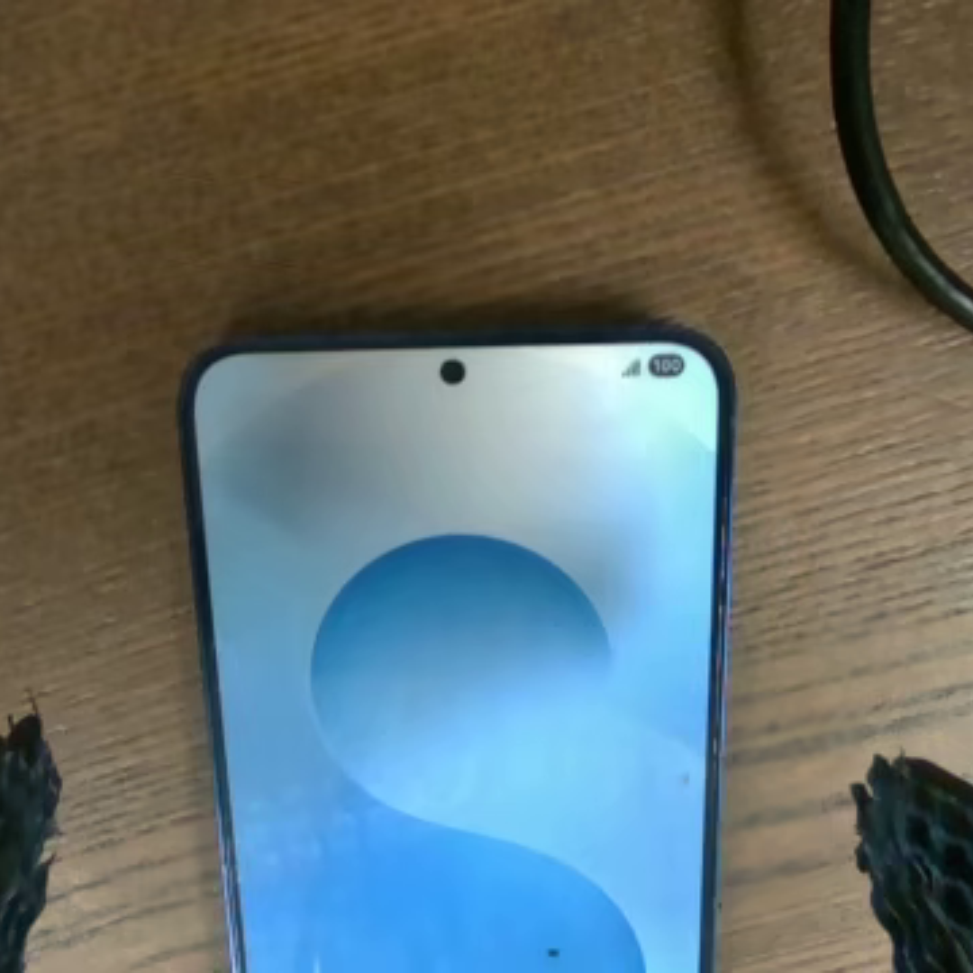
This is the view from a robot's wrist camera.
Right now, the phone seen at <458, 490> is 4.6 cm from the gripper tips.
